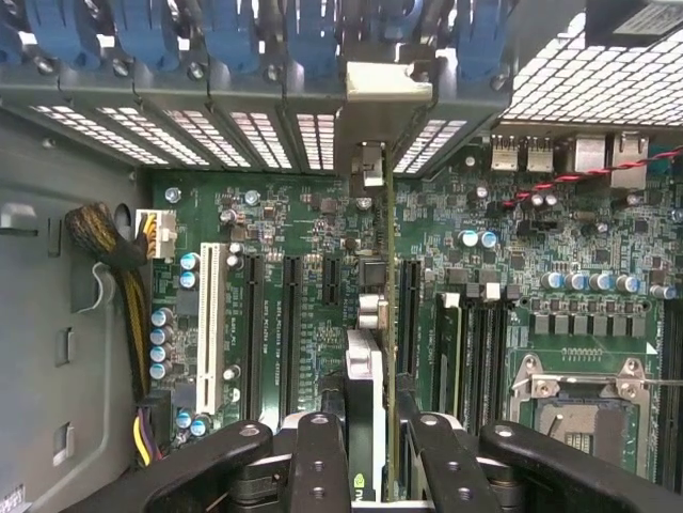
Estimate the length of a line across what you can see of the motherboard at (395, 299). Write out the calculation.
Physical size ≈ 27.9 cm
Opposite edges: (153, 282), (670, 320)
Apparent size = √((670 - 153)² + (320 - 282)²) = 518 px
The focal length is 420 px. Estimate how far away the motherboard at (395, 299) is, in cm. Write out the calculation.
Distance from the camera = focal length · physical size / apparent size = 420 · 27.9 / 518 = 22.6 cm
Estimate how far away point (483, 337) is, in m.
0.222
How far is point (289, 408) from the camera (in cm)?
22.2
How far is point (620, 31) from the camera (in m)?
0.090
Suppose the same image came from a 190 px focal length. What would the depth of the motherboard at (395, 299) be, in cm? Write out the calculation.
Distance from the camera = focal length · physical size / apparent size = 190 · 27.9 / 518 = 10.2 cm
